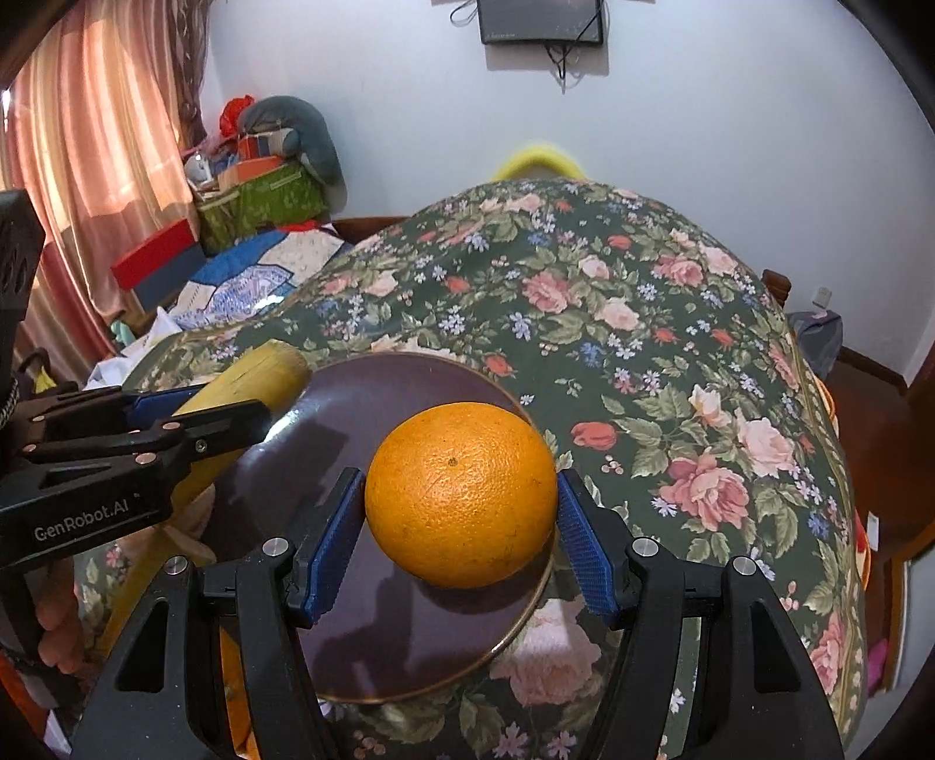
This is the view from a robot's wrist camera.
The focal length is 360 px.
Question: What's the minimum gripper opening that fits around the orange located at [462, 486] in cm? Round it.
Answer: About 6 centimetres.

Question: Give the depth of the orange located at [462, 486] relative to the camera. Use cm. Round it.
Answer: About 9 centimetres.

